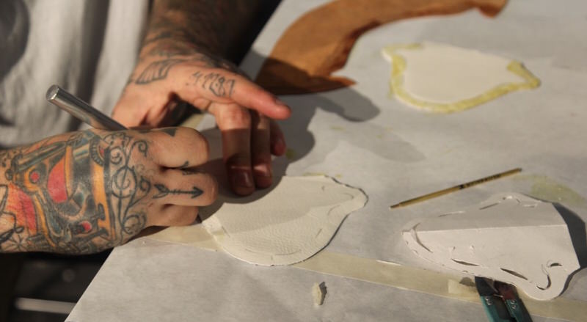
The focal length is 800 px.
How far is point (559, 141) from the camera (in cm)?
83.7
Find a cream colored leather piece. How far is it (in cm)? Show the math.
Pixel: (500, 243)
Edge pixels: (405, 228), (575, 254)
Span in the image = √((575 - 405)² + (254 - 228)²) = 172 px
Real span ≈ 15.2 cm
Distance from the camera = focal length × real span / span in the image = 800 × 15.2 / 172 = 70.7 cm
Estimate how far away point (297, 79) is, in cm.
94.8
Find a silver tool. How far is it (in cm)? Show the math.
Pixel: (81, 109)
Edge pixels: (47, 90), (125, 129)
Span in the image = √((125 - 47)² + (129 - 90)²) = 87 px
Real span ≈ 7.7 cm
Distance from the camera = focal length × real span / span in the image = 800 × 7.7 / 87 = 70.8 cm
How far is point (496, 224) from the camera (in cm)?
71.1
